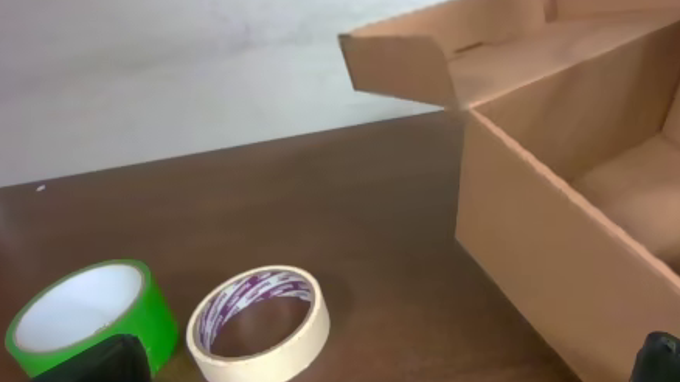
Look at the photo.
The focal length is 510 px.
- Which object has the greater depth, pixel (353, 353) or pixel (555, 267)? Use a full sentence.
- Checking pixel (353, 353) against pixel (555, 267), the farther from the camera turns out to be pixel (353, 353).
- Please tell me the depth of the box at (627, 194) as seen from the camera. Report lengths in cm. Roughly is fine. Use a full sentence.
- Measured from the camera, the box at (627, 194) is 31 cm away.
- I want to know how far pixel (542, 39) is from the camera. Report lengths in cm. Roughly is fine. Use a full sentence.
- Along the camera's viewing axis, pixel (542, 39) is 33 cm out.
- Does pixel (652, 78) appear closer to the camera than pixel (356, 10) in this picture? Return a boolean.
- true
